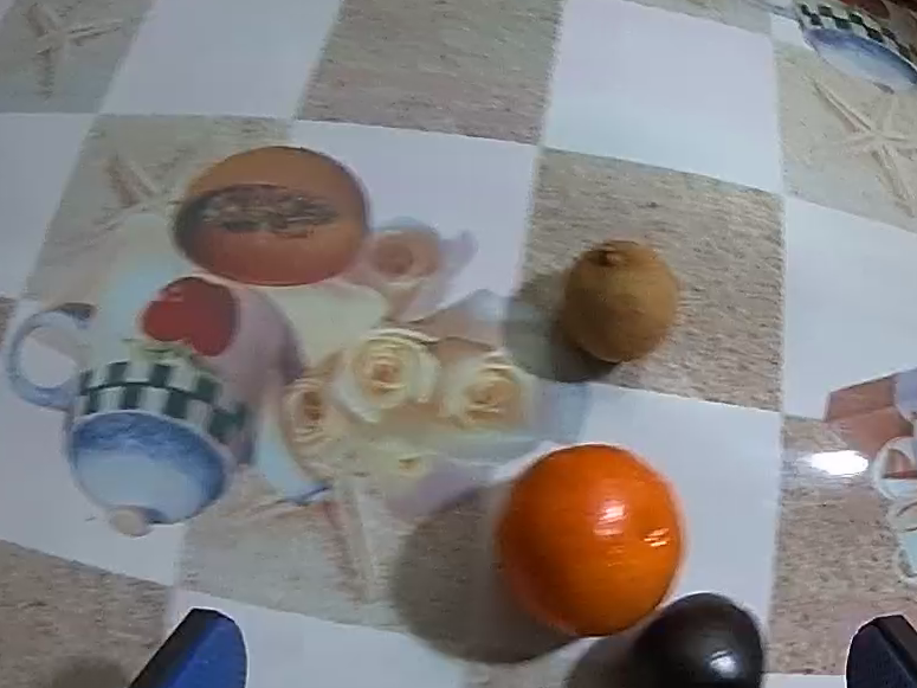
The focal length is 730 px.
> Suppose a toy car drives from the kiwi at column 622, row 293 straight to the photo's right side. Does it have to cross the middle of the photo?
(A) no
(B) yes
(A) no
> If this photo were mirrored left to right, would the kiwi end up on the left half?
(A) no
(B) yes
(B) yes
